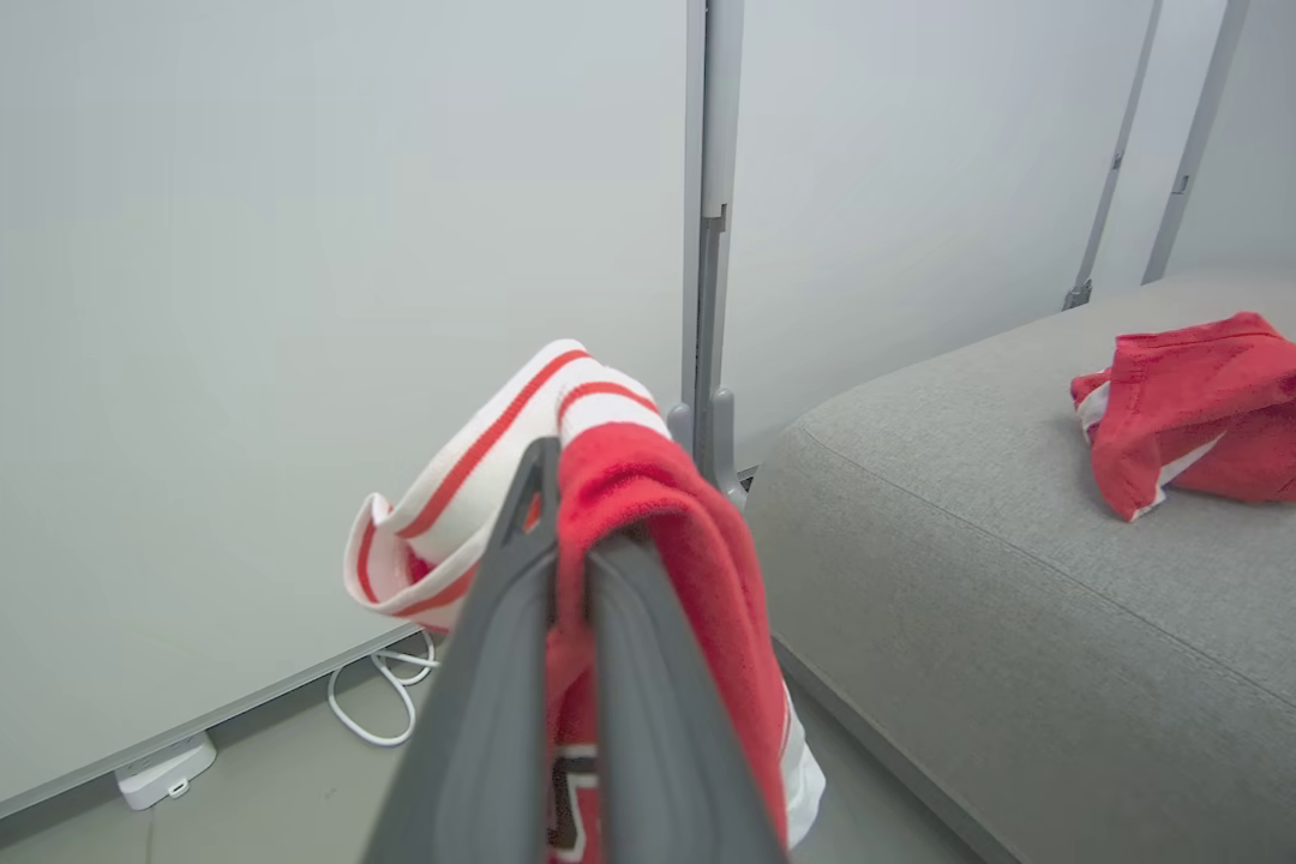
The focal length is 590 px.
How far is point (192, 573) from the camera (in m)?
0.561
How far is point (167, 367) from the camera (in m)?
0.489
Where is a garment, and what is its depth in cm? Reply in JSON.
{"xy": [1215, 409], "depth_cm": 34.0}
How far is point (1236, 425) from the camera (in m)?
0.353
